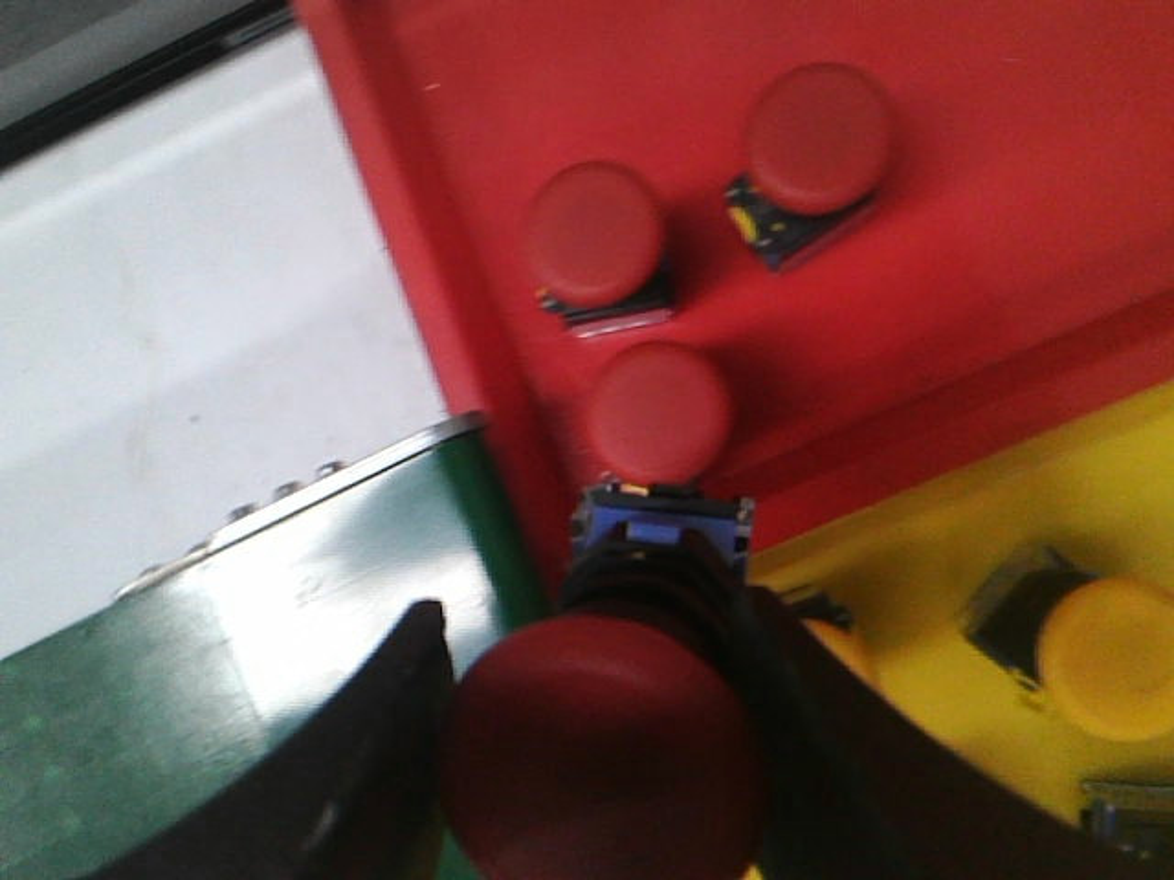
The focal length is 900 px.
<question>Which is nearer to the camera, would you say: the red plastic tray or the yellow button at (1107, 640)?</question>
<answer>The yellow button.</answer>
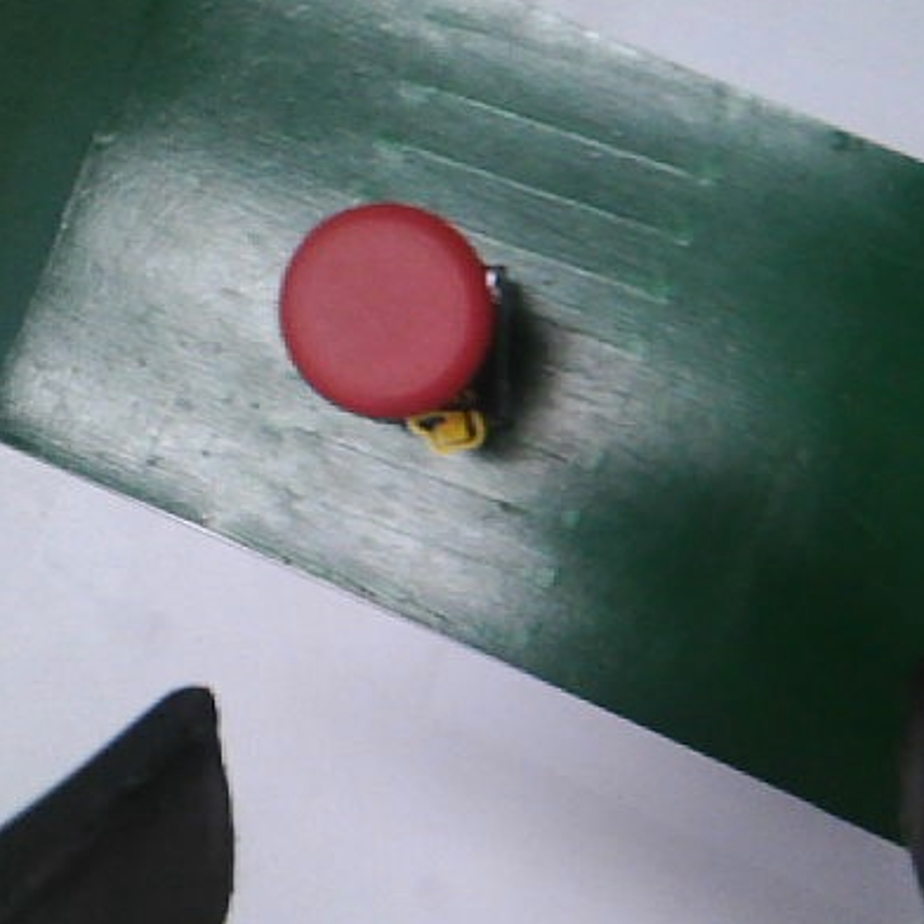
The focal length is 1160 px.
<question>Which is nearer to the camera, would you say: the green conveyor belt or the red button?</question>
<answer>The red button.</answer>
